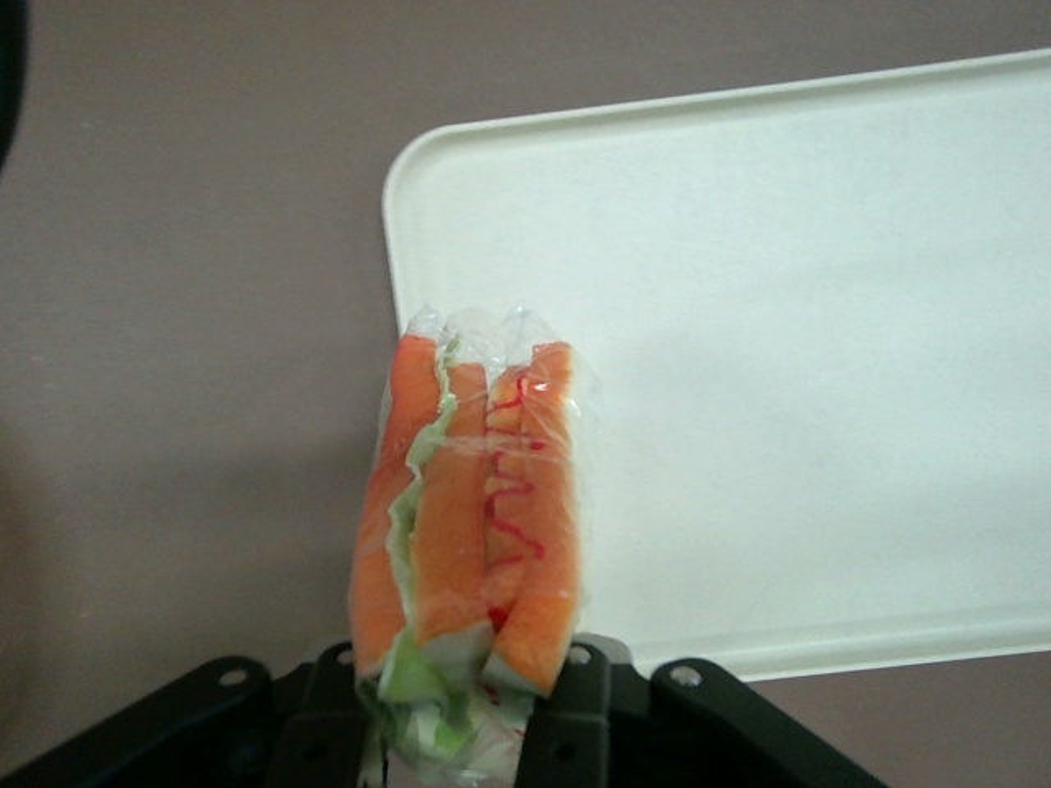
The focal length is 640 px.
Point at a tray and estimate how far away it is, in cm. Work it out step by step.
Pixel: (787, 361)
Opposite edges: (713, 94), (772, 679)
Size in pixels = sqrt((772 - 713)**2 + (679 - 94)**2) = 588 px
Actual size ~ 27.4 cm
Depth = focal length * actual size / size in pixels = 640 * 27.4 / 588 = 29.8 cm
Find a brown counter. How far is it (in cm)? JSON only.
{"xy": [179, 327], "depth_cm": 29.8}
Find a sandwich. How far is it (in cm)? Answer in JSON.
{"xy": [478, 526], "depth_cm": 11.7}
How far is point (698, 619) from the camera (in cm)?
30.7
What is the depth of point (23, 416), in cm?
30.4
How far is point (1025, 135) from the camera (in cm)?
28.1
